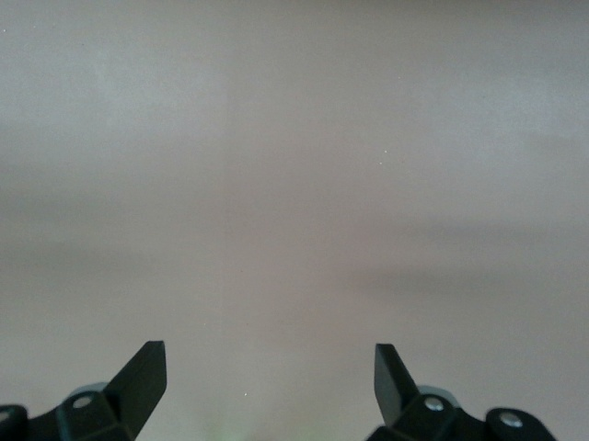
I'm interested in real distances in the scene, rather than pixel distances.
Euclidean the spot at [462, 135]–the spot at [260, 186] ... 0.318m
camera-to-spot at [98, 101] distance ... 0.537m
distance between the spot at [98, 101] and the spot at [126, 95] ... 0.046m
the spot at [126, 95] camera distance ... 0.535m
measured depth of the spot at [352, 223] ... 0.571m
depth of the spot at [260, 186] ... 0.562m
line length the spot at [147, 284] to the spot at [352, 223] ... 0.358m
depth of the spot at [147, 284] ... 0.600m
